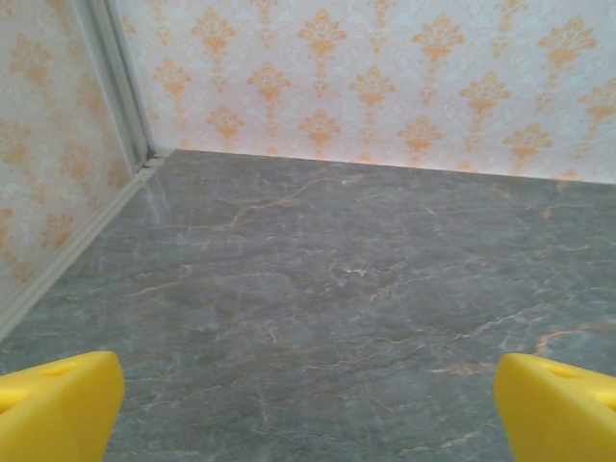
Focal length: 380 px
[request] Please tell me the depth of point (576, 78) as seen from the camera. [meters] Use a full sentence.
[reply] The distance between the camera and point (576, 78) comes out to 0.454 m.
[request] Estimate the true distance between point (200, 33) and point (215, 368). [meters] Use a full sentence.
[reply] In the real scene, point (200, 33) and point (215, 368) are separated by 0.427 m, point to point.
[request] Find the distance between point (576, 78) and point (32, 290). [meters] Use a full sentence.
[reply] Point (32, 290) lies at a distance from point (576, 78) of about 0.656 m.
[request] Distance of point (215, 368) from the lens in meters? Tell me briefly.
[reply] Point (215, 368) appears at a camera distance of 0.298 m.
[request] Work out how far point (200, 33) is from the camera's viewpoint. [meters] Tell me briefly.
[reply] The camera is separated from point (200, 33) by 0.499 m.
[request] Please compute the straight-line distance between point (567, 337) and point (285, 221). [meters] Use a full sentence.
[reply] The segment joining point (567, 337) and point (285, 221) has a length of 0.291 m.
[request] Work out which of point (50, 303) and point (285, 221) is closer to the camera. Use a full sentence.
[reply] Comparing point (50, 303) with point (285, 221), the nearer to the camera is point (50, 303).
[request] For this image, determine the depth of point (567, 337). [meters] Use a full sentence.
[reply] The estimated depth of point (567, 337) from the camera is 0.316 m.
